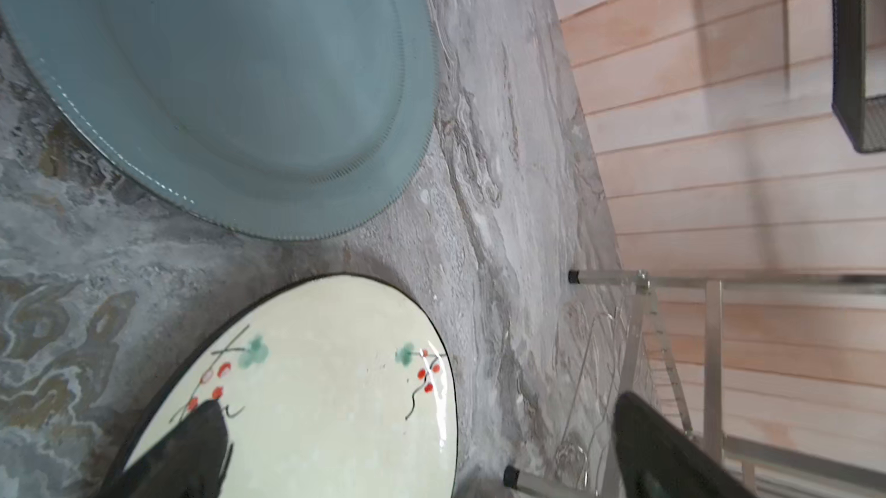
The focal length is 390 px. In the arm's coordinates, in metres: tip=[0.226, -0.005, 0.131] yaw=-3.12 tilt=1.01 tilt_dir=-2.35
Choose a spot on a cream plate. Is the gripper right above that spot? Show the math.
Cream plate: pixel (332, 410)
Going straight down, the gripper lands at: (235, 353)
Gap right in the picture ≈ 0.057 m
Gap up in the picture ≈ -0.037 m
Picture right, in the arm's axes = (cos(yaw), sin(yaw)) = (cos(-3.12), sin(-3.12)) = (-1.000, -0.022)
Picture up, in the arm's axes = (-sin(yaw), cos(yaw)) = (0.022, -1.000)
Move = gap right × picture right + gap up × picture up = 0.057 × (-1.000, -0.022) + (-0.037) × (0.022, -1.000) = (-0.058, 0.036) m
Target = tip + move = (0.226, -0.005) + (-0.058, 0.036) = (0.168, 0.031) m
Length of the move = √((-0.058)² + 0.036²) = 0.068 m
Lined up (within 0.02 m)? 0.068 ≥ 0.02, so no
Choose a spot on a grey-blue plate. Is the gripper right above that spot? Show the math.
Grey-blue plate: pixel (210, 30)
Going straight down, the gripper lands at: (235, 353)
Gap right in the picture ≈ -0.016 m
Gap up in the picture ≈ 0.132 m
Picture right, in the arm's axes = (cos(yaw), sin(yaw)) = (cos(-3.12), sin(-3.12)) = (-1.000, -0.022)
Picture up, in the arm's axes = (-sin(yaw), cos(yaw)) = (0.022, -1.000)
Move = gap right × picture right + gap up × picture up = -0.016 × (-1.000, -0.022) + 0.132 × (0.022, -1.000) = (0.019, -0.132) m
Target = tip + move = (0.226, -0.005) + (0.019, -0.132) = (0.245, -0.137) m
Length of the move = √(0.019² + (-0.132)²) = 0.133 m
Lined up (within 0.02 m)? 0.133 ≥ 0.02, so no
